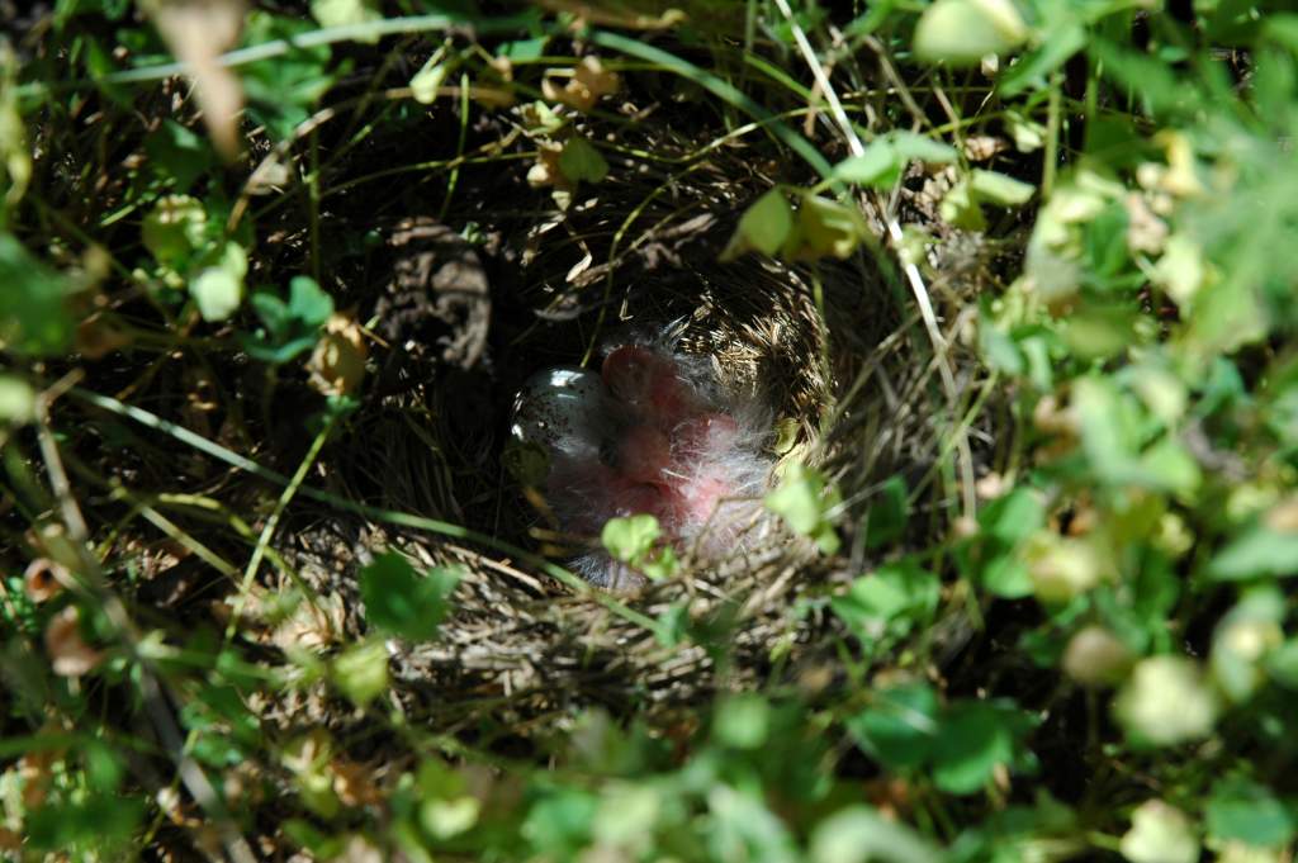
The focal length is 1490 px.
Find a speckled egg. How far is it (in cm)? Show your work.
Location: (562, 413)
Opposite edges: (515, 402), (606, 421)
Size in the image = √((606 - 515)² + (421 - 402)²) = 93 px
True size ≈ 1.6 cm
Distance from the camera = focal length × true size / size in the image = 1490 × 1.6 / 93 = 25.6 cm
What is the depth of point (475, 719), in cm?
19.1
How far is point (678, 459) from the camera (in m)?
0.269
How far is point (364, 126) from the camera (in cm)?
20.5
